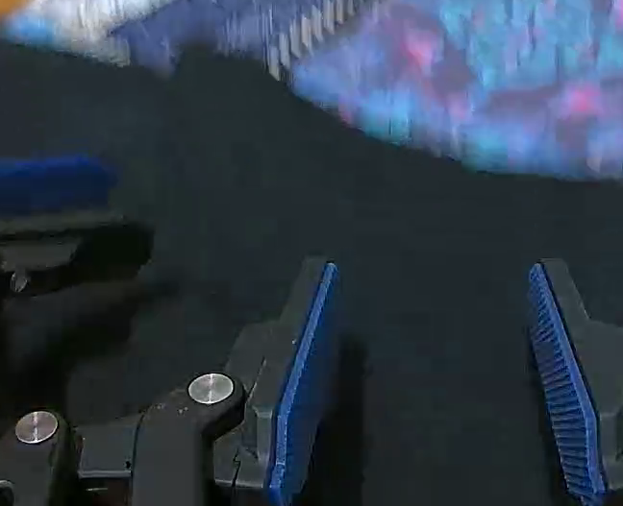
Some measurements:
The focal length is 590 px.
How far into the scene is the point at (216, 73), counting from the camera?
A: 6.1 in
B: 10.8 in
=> B
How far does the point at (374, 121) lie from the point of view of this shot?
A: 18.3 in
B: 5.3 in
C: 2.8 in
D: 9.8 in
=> D
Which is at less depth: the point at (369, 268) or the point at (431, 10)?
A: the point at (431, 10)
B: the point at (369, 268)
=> B
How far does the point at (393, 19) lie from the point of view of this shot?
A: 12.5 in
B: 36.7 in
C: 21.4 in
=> A
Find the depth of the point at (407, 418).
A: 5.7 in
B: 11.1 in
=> A
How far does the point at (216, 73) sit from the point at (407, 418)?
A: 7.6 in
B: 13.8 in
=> A
